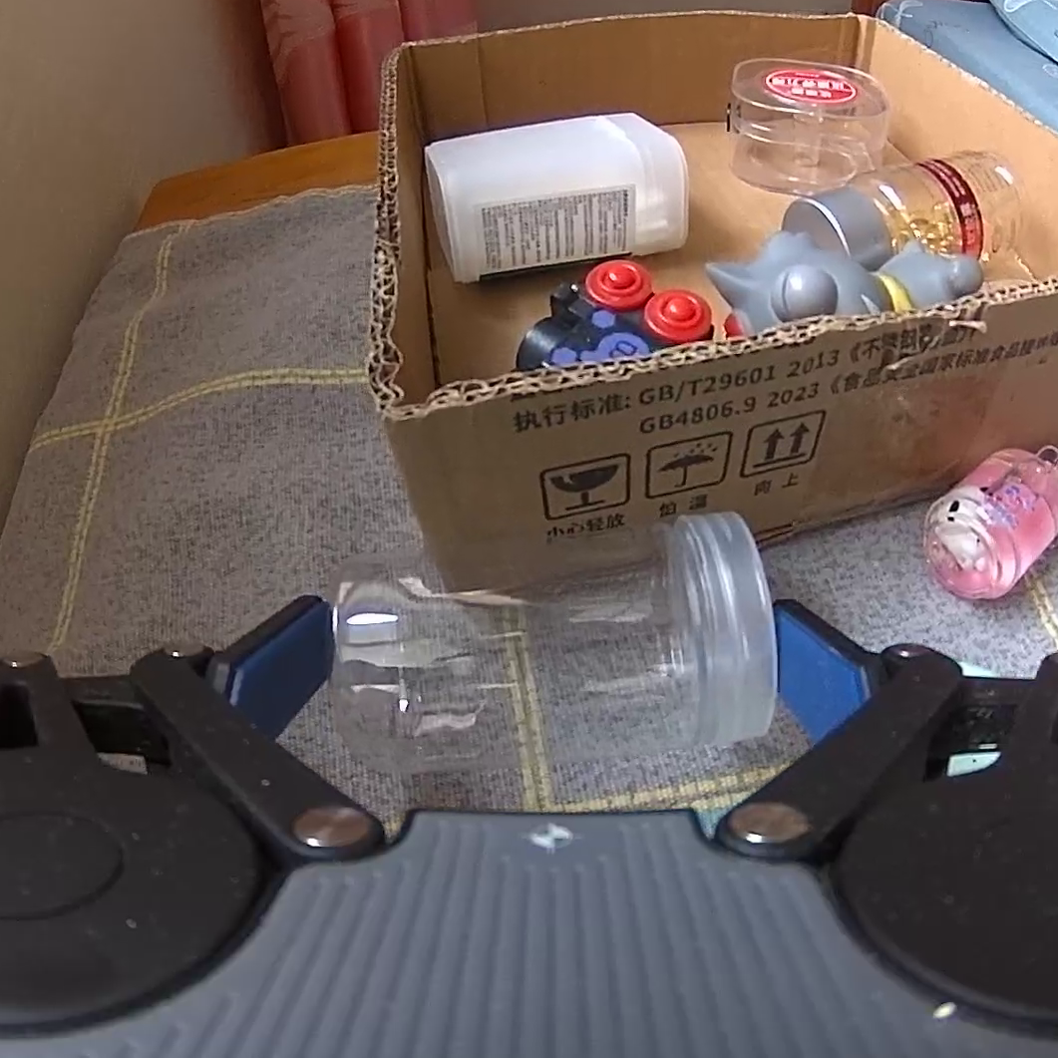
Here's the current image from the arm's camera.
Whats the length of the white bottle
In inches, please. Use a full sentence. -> The span of the white bottle along its longest direction is 3.4 inches.
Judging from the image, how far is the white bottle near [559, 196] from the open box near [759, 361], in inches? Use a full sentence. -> The distance separating the white bottle and the open box is roughly 4.4 inches.
